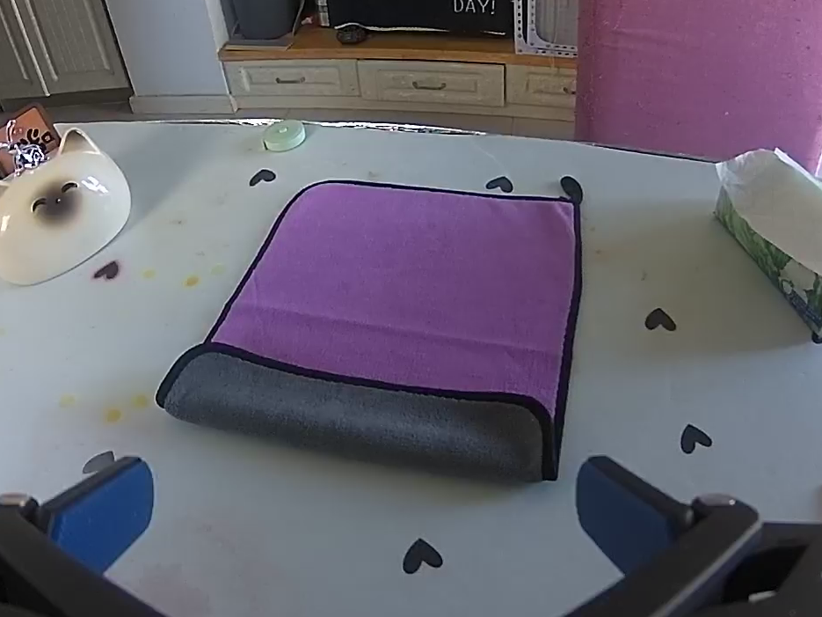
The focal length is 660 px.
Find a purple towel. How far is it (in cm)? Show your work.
Position in the image: (397, 322)
Opposite edges: (230, 300), (570, 342)
Span in the image = √((570 - 230)² + (342 - 300)²) = 343 px
True span ≈ 29.5 cm
Distance from the camera = focal length × true span / span in the image = 660 × 29.5 / 343 = 56.8 cm
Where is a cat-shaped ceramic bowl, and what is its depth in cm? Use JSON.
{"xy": [40, 224], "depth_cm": 59.3}
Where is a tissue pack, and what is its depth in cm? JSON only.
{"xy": [783, 216], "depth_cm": 48.7}
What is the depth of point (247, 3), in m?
2.08
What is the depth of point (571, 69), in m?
1.88
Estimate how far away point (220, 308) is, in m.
0.58
